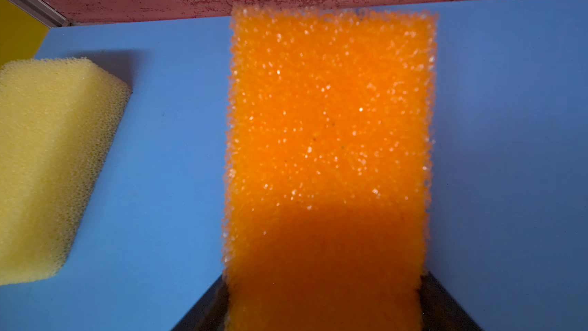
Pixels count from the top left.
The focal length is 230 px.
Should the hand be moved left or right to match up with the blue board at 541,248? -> Right.
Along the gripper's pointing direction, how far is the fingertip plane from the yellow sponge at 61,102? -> 6.0 centimeters.
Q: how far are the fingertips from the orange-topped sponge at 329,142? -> 5.7 centimeters.
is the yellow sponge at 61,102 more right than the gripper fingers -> No.
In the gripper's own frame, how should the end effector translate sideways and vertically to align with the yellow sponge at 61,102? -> 14.5 centimeters left / 5.0 centimeters up.
